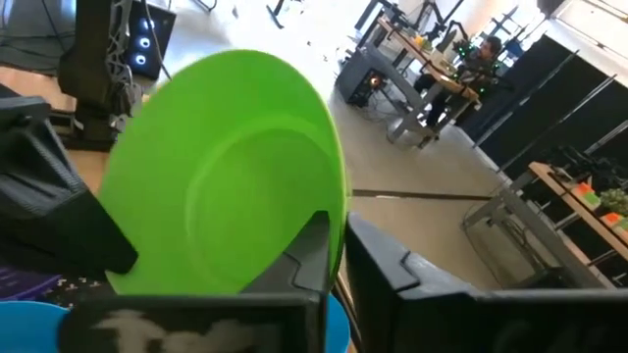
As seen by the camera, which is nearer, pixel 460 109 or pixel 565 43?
pixel 460 109

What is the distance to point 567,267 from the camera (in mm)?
2300

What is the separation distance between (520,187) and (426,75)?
1514 millimetres

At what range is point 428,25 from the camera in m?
3.67

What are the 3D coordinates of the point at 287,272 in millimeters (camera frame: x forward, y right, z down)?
(65, -5, 20)

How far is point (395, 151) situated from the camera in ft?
11.36

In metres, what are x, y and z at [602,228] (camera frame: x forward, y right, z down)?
(2.213, 2.029, 0.376)

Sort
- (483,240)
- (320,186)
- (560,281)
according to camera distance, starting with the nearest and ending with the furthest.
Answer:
(320,186) → (560,281) → (483,240)

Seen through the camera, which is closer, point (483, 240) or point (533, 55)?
point (483, 240)

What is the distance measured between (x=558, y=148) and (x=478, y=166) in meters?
1.95

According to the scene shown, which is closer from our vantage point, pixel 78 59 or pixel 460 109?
pixel 78 59

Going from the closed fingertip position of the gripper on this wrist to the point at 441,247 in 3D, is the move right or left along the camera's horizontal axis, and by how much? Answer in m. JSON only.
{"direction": "right", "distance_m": 1.027}

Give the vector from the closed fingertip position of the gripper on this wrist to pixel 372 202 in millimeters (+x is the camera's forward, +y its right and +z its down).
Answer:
(2426, 459, 196)

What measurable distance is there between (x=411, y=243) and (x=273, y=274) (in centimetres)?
250.6

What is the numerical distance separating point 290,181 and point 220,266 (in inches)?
2.11

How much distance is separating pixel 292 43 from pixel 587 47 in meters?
3.81

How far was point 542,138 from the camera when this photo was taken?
439.2 centimetres

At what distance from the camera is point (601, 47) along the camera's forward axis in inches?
157.74

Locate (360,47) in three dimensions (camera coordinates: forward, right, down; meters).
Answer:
(3.743, 0.558, -1.500)

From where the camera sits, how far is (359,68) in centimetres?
357.2

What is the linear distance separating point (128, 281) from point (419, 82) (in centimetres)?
376.2

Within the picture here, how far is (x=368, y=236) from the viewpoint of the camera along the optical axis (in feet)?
0.28

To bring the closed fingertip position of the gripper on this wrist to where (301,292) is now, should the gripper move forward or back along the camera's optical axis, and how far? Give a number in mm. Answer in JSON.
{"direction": "back", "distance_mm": 52}

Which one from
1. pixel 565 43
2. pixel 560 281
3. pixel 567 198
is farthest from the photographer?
pixel 565 43

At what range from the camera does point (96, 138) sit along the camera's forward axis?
20.41 inches

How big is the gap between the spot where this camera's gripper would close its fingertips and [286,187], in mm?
51

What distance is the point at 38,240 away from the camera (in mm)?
114
